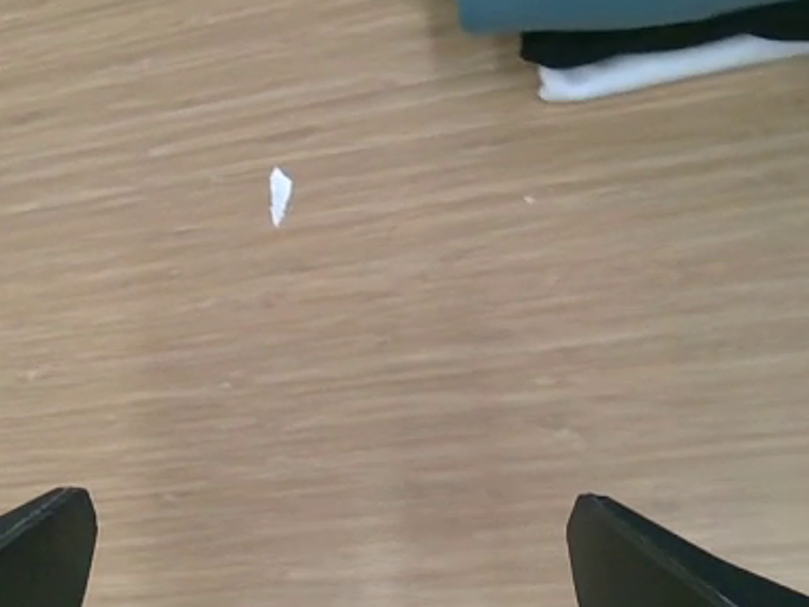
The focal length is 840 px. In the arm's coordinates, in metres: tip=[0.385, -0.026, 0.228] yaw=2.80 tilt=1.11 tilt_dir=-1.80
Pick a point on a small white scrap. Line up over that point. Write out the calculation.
Small white scrap: at (282, 186)
Going straight down, the gripper lands at: (447, 566)
Error right in the picture ≈ -0.073 m
Error up in the picture ≈ 0.180 m
Picture right, in the arm's axes = (cos(yaw), sin(yaw)) = (cos(2.80), sin(2.80)) = (-0.942, 0.335)
Picture up, in the arm's axes = (-sin(yaw), cos(yaw)) = (-0.335, -0.942)
Move = error right × picture right + error up × picture up = -0.073 × (-0.942, 0.335) + 0.180 × (-0.335, -0.942) = (0.008, -0.194) m
Target = tip + move = (0.385, -0.026) + (0.008, -0.194) = (0.393, -0.220) m
Length of the move = √(0.008² + (-0.194)²) = 0.194 m
Lined up already (within 0.02 m)? 0.194 ≥ 0.02, so no
